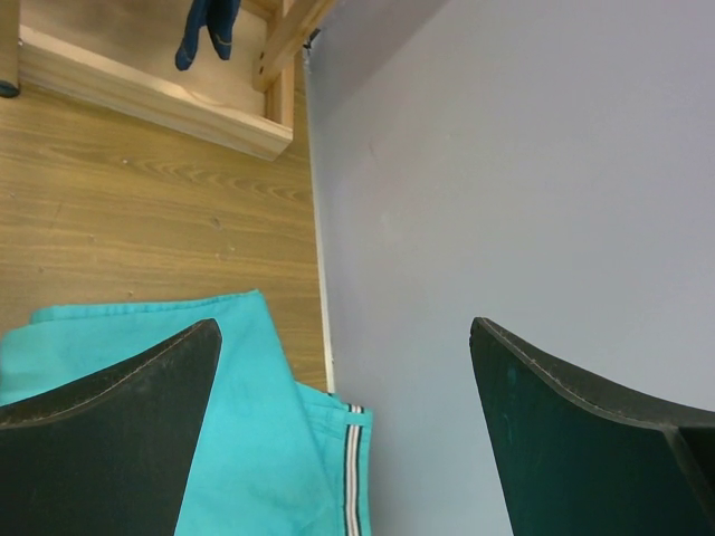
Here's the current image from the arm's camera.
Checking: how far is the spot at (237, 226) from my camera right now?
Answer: 491 mm.
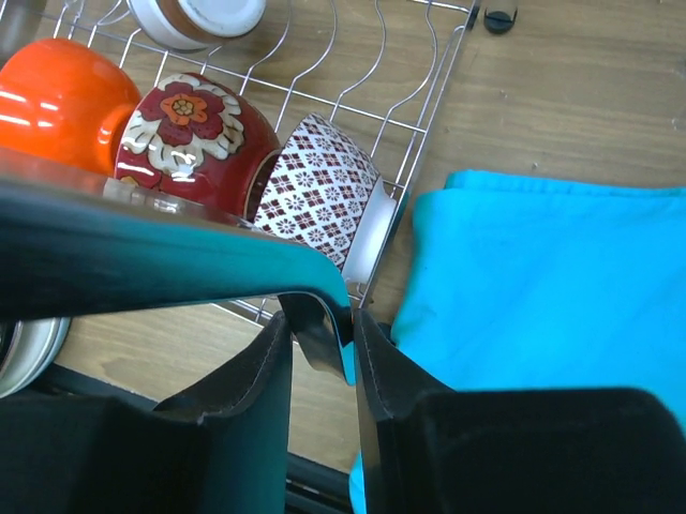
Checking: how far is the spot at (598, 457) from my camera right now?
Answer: 31 mm.
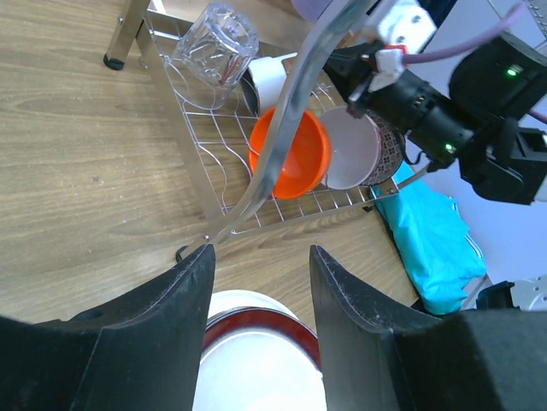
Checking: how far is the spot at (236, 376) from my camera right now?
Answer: 300 mm.
